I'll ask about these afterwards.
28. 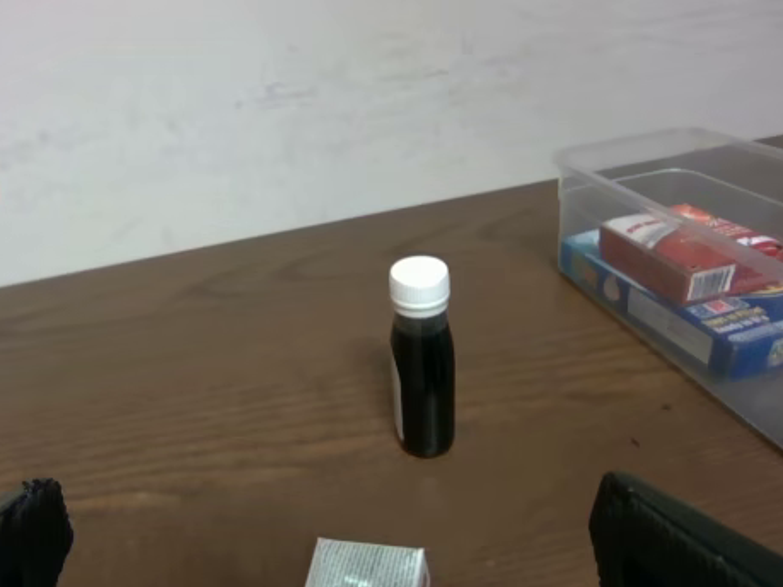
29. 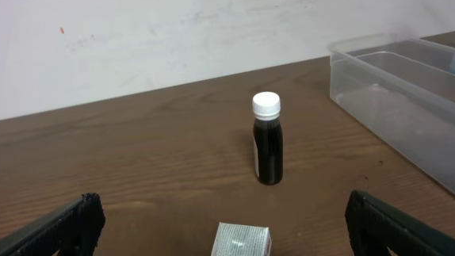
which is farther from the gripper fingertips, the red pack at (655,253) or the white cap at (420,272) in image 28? red pack
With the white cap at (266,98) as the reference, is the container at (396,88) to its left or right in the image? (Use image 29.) right
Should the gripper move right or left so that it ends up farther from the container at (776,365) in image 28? left
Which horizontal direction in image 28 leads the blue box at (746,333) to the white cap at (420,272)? left
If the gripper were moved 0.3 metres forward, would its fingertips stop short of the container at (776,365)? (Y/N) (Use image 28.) N
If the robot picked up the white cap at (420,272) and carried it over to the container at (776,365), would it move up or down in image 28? down
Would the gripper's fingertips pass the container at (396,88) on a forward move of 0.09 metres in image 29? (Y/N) N
